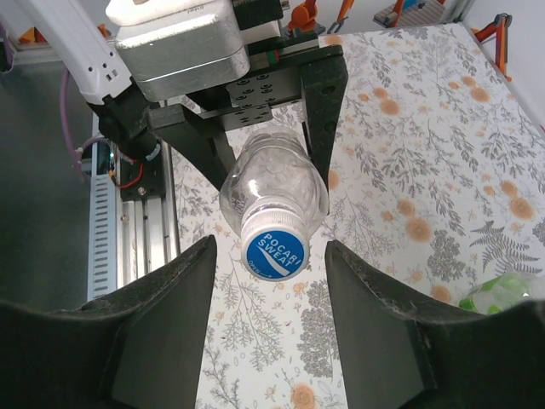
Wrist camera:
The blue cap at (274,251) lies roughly 1.0 cm from the fingertips.
